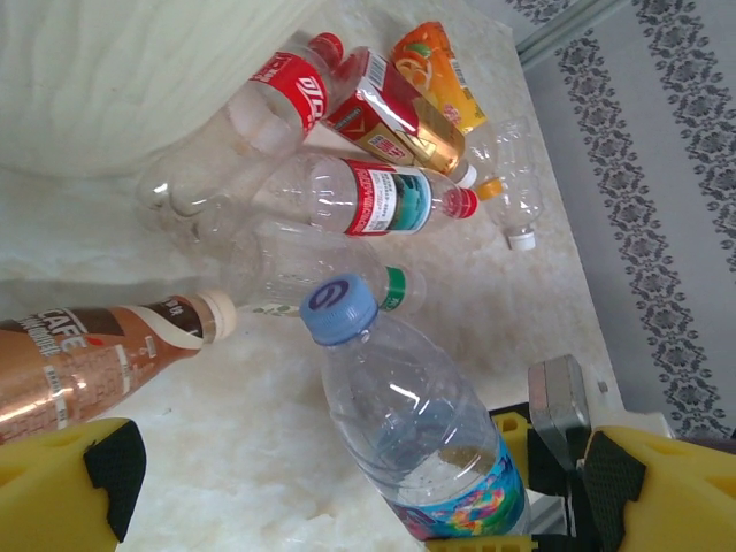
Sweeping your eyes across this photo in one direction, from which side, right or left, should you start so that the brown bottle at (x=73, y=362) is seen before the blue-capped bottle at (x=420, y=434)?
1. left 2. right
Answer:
1
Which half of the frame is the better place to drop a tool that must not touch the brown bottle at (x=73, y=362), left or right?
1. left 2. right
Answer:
2
